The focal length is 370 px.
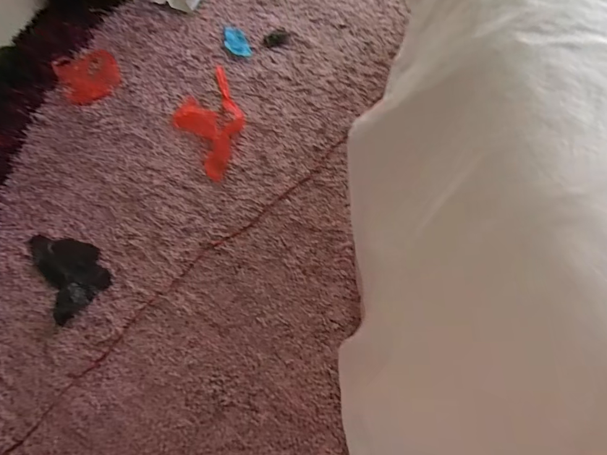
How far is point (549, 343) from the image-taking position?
37.4 cm

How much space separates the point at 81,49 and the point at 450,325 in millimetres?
1334

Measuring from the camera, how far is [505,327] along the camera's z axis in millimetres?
409

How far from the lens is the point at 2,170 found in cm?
104.6

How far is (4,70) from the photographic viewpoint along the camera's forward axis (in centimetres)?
111.3

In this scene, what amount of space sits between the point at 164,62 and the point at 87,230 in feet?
1.899

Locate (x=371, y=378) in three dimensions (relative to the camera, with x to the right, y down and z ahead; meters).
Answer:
(0.105, 0.231, 0.561)

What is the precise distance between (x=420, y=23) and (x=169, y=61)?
80.3cm

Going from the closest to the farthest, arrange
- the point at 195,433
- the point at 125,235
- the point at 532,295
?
1. the point at 532,295
2. the point at 195,433
3. the point at 125,235

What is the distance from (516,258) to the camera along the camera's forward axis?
40.3 centimetres

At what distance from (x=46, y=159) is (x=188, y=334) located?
66.2 cm

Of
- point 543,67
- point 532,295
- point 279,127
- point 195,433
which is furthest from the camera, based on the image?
point 279,127

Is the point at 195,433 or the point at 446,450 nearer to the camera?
the point at 446,450

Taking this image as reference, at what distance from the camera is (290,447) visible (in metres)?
0.773

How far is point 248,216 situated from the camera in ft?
3.171

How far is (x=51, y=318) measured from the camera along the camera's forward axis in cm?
85.9

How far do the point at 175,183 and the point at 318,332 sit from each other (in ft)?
1.806

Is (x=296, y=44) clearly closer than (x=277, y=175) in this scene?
No

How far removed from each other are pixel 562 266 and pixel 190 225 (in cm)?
80.5

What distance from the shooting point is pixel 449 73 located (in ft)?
1.767

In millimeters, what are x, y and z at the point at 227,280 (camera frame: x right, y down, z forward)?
(-187, 130, 902)

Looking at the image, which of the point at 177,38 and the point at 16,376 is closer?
the point at 16,376

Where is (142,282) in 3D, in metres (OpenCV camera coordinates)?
(-0.395, 0.136, 0.896)
